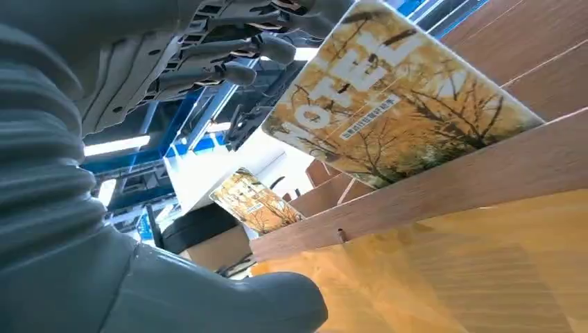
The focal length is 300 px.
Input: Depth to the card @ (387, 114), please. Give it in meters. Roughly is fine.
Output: 0.08
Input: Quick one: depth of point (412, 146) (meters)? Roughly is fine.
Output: 0.08
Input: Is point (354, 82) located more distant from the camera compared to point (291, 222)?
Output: No
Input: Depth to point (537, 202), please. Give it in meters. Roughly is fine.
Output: 0.07
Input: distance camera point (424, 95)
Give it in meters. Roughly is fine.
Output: 0.07
